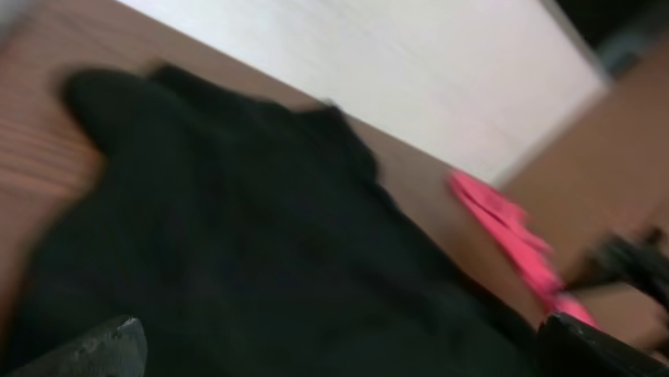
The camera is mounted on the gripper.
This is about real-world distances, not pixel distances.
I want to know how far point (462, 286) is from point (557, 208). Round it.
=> 58 centimetres
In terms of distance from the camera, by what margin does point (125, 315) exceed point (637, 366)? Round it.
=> 17 centimetres
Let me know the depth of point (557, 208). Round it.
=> 98 centimetres
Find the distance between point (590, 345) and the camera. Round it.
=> 8 centimetres
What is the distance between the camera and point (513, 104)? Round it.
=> 89 centimetres
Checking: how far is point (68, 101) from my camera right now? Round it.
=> 33 centimetres
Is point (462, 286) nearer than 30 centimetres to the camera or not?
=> nope
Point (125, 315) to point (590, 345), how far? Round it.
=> 24 centimetres
